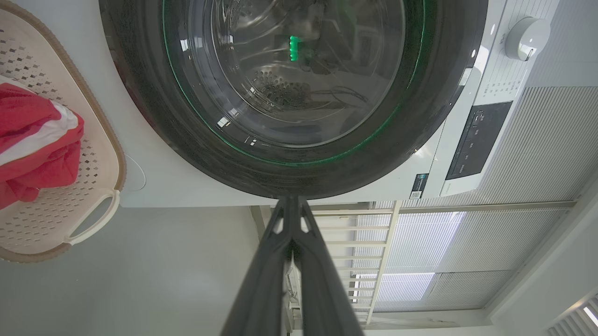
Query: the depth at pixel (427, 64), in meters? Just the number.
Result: 0.299
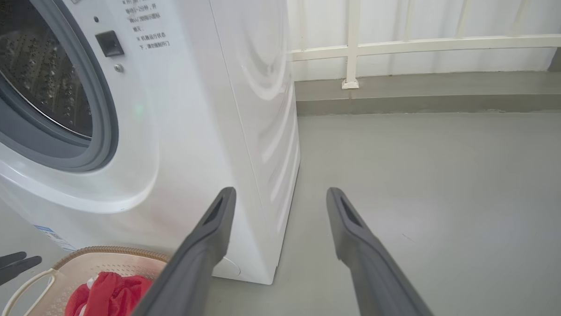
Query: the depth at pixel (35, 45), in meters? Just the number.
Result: 0.501
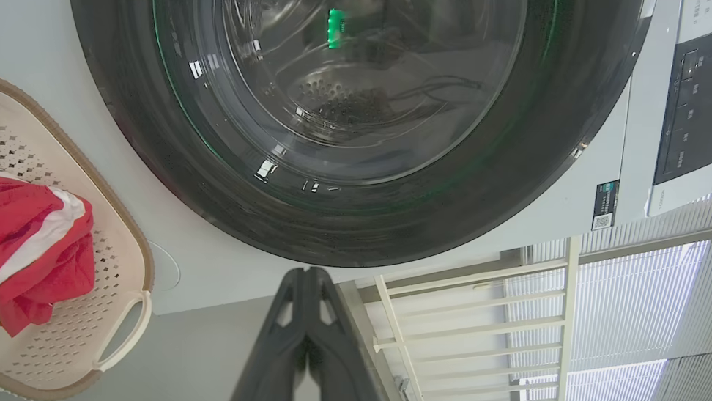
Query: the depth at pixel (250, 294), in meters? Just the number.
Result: 0.528
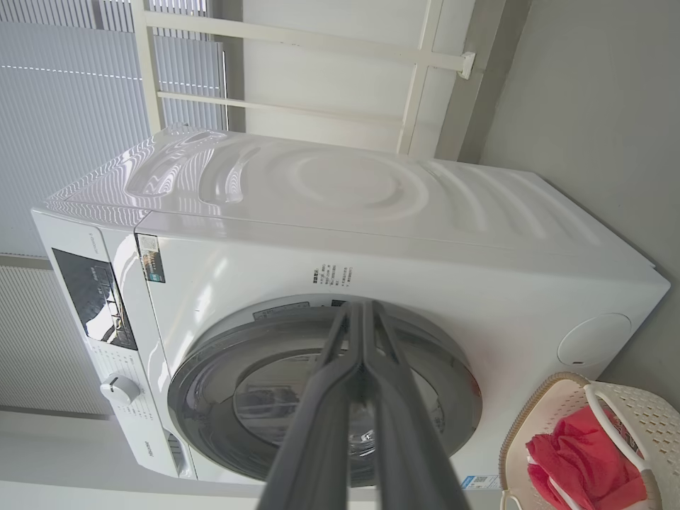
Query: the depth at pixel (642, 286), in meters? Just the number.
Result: 0.439
